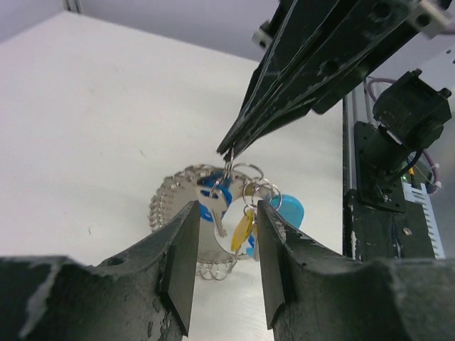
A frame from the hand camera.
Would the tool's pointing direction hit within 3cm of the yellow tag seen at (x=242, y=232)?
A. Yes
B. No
B. No
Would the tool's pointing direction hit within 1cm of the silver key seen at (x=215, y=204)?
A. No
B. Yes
A. No
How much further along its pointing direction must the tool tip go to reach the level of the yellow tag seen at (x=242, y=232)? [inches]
0.6in
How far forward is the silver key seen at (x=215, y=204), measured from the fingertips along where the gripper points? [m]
0.022m
